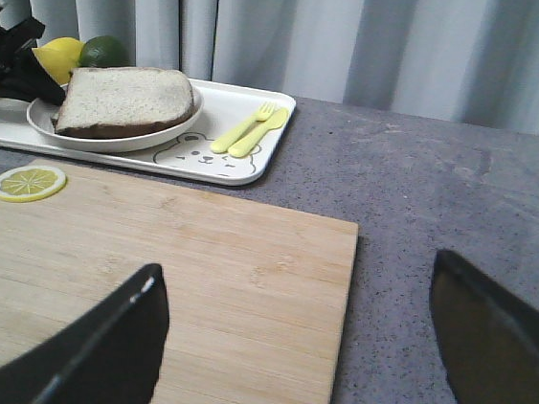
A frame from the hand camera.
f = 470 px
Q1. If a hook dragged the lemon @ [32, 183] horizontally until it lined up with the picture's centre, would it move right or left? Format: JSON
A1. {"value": "right"}

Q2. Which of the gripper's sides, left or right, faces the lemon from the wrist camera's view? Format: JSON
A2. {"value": "left"}

